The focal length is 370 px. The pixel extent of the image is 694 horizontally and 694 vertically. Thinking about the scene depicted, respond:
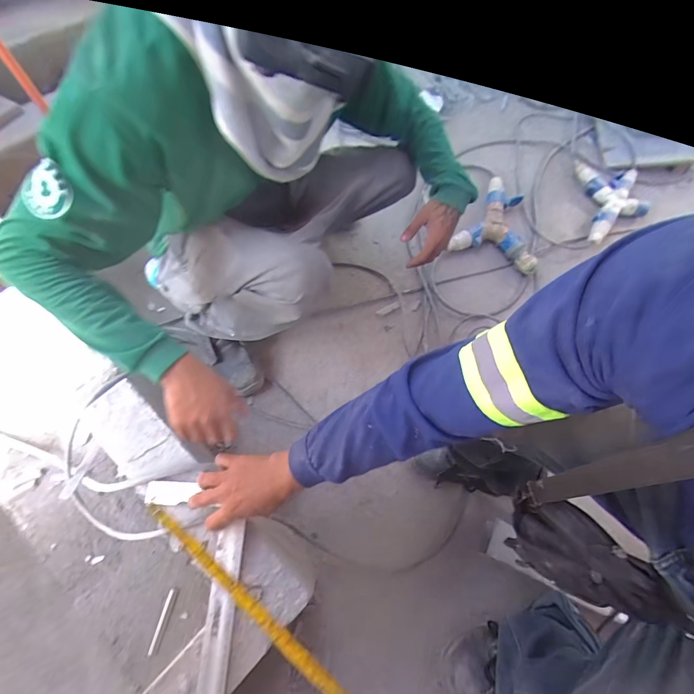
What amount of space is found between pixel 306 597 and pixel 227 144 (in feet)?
2.163

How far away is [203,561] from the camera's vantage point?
0.378m

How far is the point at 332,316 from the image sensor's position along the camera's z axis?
95.9 centimetres

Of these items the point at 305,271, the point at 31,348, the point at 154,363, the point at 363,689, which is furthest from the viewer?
the point at 31,348

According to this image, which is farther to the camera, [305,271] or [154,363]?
[305,271]

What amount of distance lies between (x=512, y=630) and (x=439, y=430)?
49.5cm

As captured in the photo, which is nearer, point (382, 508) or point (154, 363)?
point (154, 363)

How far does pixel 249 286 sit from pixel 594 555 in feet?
1.908

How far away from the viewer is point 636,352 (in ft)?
0.719

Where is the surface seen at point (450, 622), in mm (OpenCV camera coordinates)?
(208, 552, 739)

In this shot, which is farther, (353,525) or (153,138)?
(353,525)

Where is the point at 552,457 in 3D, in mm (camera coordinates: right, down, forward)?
(250, 134, 447)

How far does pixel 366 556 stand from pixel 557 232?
1.111 metres

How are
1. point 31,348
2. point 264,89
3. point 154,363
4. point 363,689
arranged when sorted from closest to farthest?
point 264,89 → point 154,363 → point 363,689 → point 31,348

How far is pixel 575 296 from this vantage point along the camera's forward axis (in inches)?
9.87

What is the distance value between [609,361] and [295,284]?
428mm

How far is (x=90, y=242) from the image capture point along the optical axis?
1.547ft

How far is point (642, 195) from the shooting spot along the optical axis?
123.2cm

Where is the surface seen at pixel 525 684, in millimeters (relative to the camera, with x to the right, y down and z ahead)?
(224, 423, 463)

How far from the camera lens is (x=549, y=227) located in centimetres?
119.4

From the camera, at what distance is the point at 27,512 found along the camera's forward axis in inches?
29.65

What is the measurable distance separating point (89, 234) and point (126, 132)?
13.9cm

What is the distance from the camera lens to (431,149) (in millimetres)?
686
